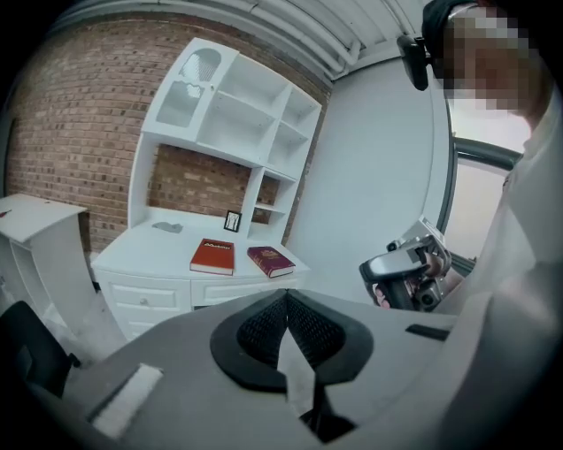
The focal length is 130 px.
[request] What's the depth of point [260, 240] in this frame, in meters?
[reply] Estimated at 0.977 m.
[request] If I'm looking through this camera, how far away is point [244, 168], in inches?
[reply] Estimated at 39.7 in.
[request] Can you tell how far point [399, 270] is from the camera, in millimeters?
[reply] I'd estimate 115 mm.
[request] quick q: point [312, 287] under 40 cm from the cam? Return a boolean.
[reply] false
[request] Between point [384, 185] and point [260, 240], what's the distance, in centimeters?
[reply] My estimate is 92.6 cm.
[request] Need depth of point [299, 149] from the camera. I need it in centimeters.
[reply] 95.6 cm or so.
